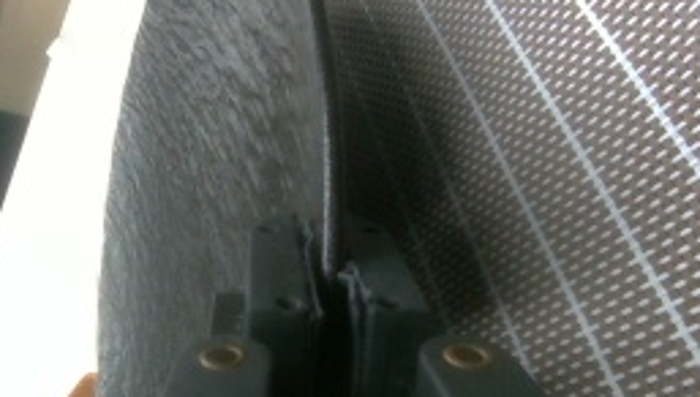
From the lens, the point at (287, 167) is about 14.1 cm away.
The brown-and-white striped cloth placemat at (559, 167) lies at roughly 10.9 cm from the camera.
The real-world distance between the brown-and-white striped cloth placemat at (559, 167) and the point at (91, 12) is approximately 37.4 cm.
